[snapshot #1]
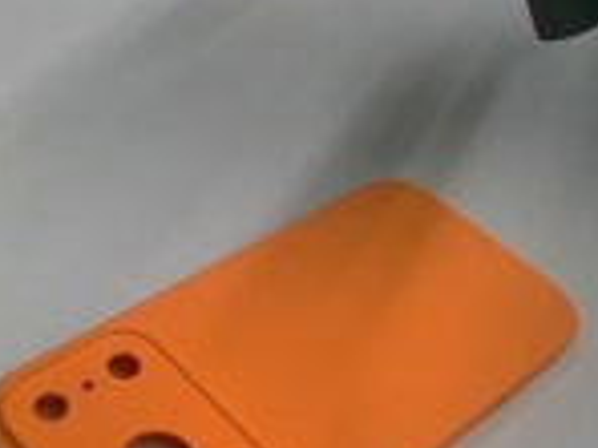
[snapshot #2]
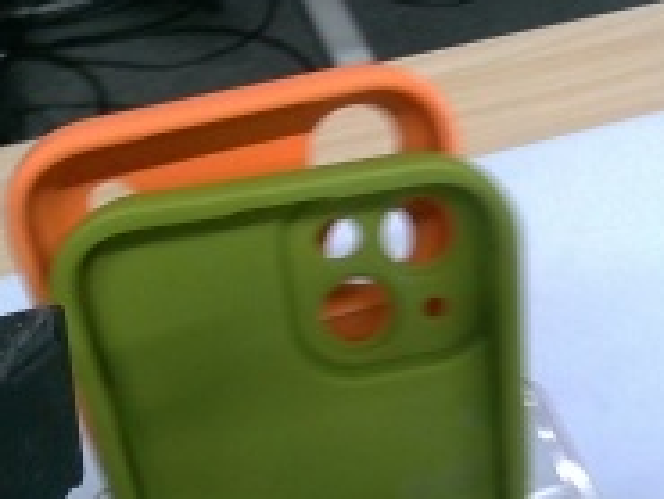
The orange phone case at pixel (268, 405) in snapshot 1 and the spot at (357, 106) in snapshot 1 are 151 mm apart.
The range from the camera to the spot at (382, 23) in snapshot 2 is 1557 mm.
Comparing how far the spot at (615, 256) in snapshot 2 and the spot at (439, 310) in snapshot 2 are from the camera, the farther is the spot at (615, 256) in snapshot 2.
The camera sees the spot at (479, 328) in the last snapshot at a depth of 141 mm.
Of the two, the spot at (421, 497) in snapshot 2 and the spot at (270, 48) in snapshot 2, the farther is the spot at (270, 48) in snapshot 2.
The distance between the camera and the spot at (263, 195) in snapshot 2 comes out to 128 mm.
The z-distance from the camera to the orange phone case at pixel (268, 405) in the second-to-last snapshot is 203 mm.
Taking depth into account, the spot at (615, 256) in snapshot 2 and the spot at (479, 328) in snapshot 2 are 165 mm apart.
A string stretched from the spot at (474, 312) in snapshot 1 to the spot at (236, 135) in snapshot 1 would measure 105 mm.
